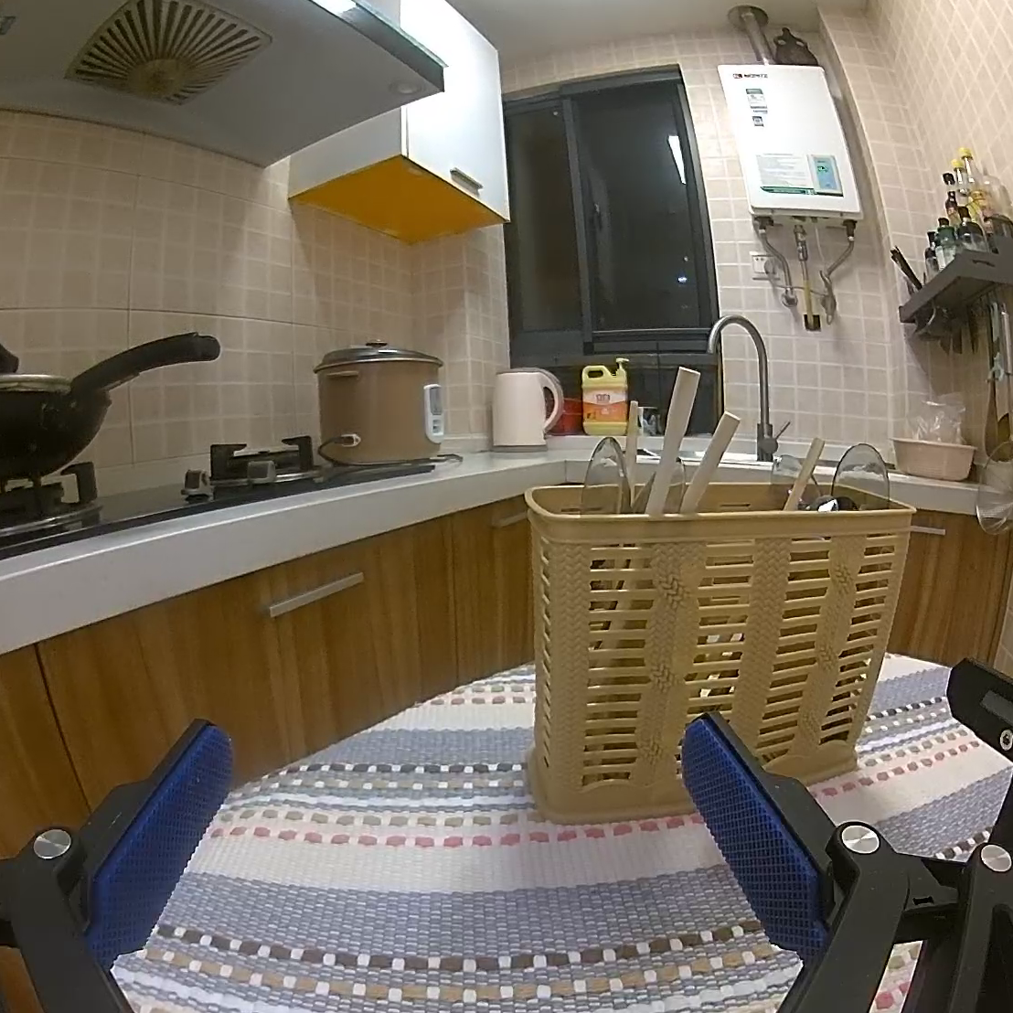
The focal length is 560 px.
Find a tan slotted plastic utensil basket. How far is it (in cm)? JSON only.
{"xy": [711, 639], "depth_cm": 21.7}
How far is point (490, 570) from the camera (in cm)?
96.2
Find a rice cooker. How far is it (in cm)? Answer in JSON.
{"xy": [378, 406], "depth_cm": 121.5}
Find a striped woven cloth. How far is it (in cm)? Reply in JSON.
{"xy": [460, 922], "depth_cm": 19.3}
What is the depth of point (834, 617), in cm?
21.7
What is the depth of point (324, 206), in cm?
133.8
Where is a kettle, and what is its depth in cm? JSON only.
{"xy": [524, 408], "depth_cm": 190.7}
